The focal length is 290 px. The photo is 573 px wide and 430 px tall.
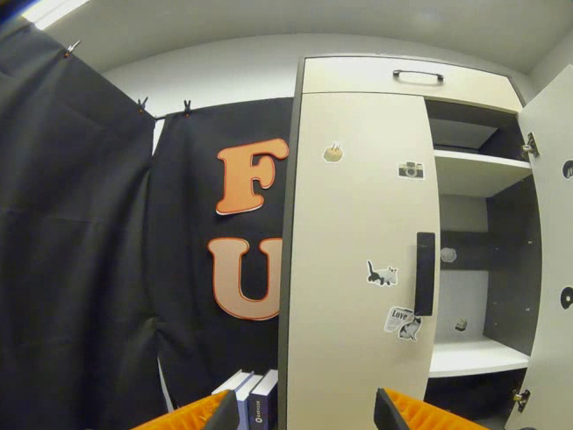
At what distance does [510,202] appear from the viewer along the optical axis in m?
0.542

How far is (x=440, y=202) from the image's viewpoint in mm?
716

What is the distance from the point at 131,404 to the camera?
0.682 m

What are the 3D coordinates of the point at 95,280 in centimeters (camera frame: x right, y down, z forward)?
(-60.1, 20.0, 70.6)

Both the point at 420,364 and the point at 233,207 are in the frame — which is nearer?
the point at 420,364

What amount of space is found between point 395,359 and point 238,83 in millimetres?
1355

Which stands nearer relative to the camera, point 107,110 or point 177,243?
point 107,110

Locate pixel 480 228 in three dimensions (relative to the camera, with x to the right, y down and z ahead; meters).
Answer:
(0.559, 0.023, 0.676)

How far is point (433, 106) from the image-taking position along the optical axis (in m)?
0.533

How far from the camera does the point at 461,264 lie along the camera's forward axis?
2.195ft

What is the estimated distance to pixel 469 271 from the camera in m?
0.659

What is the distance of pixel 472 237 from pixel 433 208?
36.6cm

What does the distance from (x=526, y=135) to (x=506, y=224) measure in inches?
10.65

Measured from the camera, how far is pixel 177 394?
34.82 inches

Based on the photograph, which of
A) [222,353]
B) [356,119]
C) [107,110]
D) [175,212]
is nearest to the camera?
[356,119]

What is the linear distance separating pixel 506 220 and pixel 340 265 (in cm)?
48.8

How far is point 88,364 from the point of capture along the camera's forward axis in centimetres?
58.5

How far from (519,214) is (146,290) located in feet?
4.020

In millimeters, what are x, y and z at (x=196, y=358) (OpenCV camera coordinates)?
(-372, 628, 939)

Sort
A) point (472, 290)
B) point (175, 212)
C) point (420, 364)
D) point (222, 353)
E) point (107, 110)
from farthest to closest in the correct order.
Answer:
point (175, 212) → point (222, 353) → point (107, 110) → point (472, 290) → point (420, 364)

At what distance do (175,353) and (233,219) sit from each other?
0.646 metres

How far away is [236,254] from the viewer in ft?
3.187

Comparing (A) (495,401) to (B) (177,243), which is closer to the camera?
(A) (495,401)
